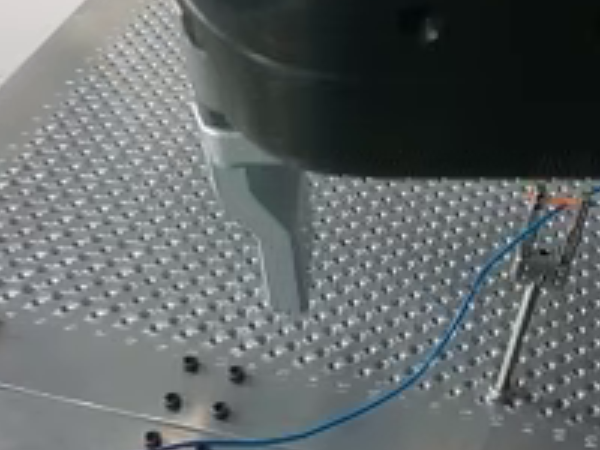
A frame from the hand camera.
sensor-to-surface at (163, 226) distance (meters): 0.687
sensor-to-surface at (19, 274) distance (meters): 0.642
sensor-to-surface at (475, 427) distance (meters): 0.556
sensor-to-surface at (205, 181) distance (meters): 0.731
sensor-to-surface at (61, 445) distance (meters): 0.539
